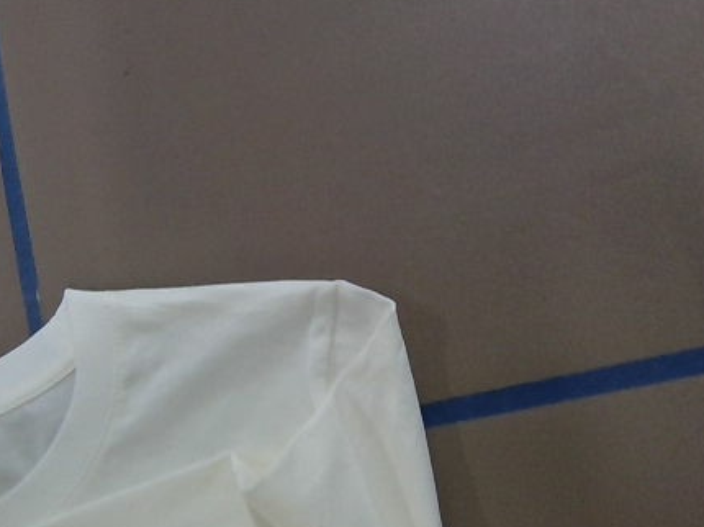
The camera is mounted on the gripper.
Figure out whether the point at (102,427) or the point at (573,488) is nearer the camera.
The point at (573,488)
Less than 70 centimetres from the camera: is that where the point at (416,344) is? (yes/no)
Yes
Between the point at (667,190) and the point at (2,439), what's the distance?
31.4 centimetres
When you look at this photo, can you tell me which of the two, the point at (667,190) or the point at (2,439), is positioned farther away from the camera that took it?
The point at (2,439)
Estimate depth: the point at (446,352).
31.4 centimetres
